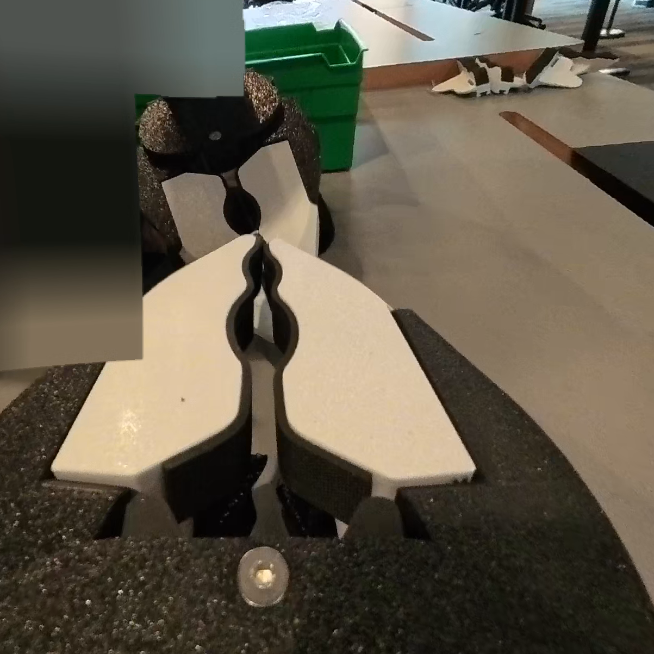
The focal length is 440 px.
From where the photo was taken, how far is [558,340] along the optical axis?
0.239 meters

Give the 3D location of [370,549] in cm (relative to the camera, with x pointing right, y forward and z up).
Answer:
(0.4, 5.6, -2.5)

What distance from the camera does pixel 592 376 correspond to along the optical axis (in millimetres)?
223

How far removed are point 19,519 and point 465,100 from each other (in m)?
0.613

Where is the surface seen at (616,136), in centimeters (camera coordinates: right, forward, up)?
(26.5, 43.4, 18.2)

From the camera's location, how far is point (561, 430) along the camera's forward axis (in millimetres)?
202

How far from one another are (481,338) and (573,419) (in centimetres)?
5.3

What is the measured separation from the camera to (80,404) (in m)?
0.070

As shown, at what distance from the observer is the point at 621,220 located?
0.320m

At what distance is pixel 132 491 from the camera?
6.1 cm

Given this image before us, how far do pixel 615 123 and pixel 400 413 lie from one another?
51.6 cm

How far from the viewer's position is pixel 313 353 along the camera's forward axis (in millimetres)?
85

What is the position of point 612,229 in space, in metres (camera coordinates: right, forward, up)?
(0.184, 0.314, 0.068)

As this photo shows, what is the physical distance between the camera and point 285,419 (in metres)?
0.073

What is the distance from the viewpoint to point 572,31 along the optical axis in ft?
12.880

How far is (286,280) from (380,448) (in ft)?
0.155
